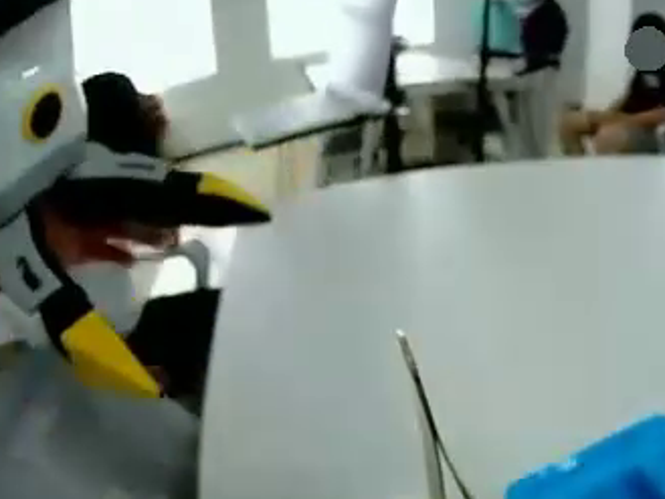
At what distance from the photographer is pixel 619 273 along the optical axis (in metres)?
0.412

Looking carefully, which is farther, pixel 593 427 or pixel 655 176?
pixel 655 176

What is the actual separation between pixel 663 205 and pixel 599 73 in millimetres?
3395

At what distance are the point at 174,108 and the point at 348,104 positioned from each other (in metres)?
3.847

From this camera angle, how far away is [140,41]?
146.63 inches

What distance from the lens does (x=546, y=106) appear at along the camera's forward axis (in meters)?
2.046

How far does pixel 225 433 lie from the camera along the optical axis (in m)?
0.331

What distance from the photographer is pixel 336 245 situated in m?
0.573

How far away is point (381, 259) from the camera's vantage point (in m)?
0.520

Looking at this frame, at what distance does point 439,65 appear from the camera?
99.92 inches

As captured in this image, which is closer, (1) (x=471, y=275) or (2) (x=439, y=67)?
(1) (x=471, y=275)

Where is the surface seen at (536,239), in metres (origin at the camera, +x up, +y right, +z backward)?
(0.017, 0.259, -0.507)

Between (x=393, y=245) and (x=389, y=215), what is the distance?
9.6 centimetres

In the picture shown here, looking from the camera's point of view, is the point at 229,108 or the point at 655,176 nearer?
the point at 655,176

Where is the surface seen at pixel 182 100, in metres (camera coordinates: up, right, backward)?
(1.515, -1.604, -4.054)

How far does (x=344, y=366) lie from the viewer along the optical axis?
37.3 centimetres

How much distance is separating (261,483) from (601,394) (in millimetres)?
278
